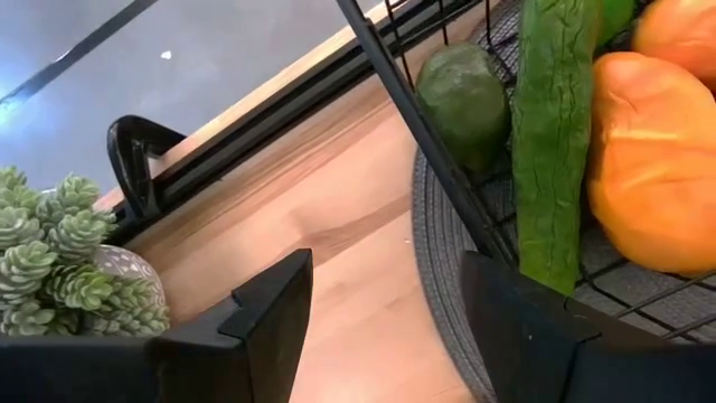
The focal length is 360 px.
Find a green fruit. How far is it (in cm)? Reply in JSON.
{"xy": [463, 101], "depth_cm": 19.8}
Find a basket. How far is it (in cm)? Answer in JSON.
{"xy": [662, 302], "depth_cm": 19.6}
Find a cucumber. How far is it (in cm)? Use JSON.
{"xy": [561, 22], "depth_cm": 16.1}
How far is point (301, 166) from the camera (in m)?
0.257
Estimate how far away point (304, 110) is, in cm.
25.6
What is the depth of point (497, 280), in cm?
8.4
